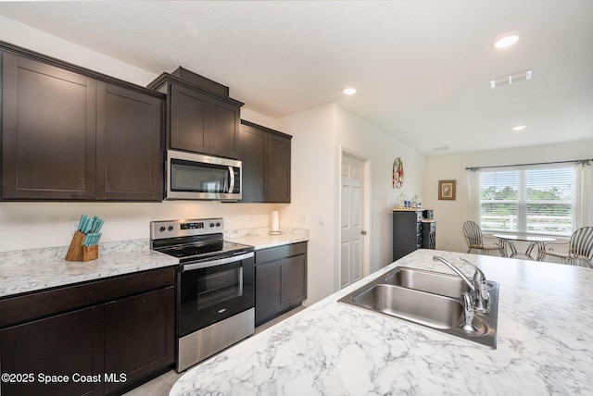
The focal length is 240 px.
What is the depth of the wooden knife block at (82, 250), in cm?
180.1
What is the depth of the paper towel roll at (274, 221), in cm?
341.0
